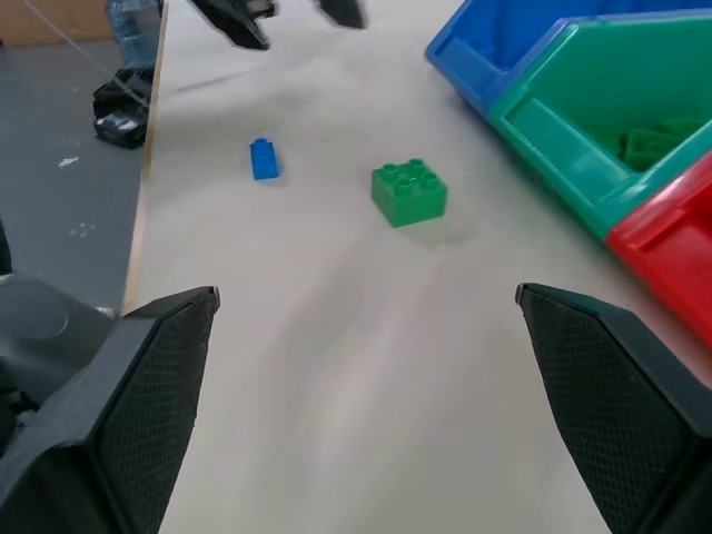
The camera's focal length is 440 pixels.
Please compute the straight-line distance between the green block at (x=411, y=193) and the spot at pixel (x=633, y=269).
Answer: ~10.9 centimeters
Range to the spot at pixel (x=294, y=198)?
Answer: ~26.5 centimeters
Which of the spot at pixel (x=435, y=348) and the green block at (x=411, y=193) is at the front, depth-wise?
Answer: The spot at pixel (x=435, y=348)
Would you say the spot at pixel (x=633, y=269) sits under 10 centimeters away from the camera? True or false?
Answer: False
